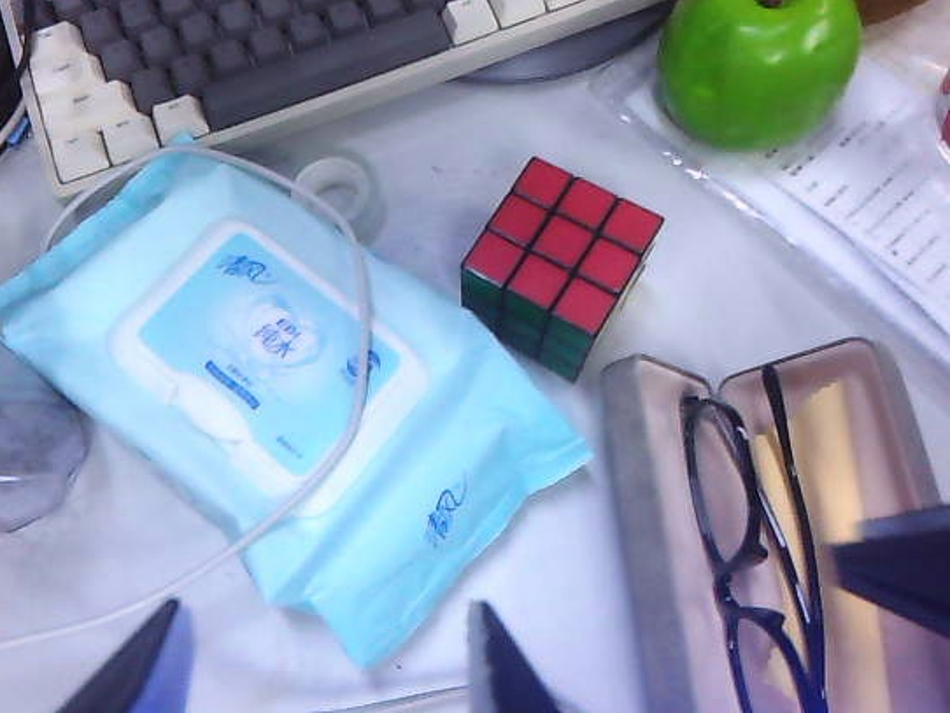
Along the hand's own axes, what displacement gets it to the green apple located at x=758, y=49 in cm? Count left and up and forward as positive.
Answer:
[-14.5, 1.2, 25.6]
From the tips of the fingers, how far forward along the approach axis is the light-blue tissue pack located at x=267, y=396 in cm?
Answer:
18.0
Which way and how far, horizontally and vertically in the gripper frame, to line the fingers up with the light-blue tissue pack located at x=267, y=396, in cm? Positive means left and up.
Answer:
[4.4, -10.1]
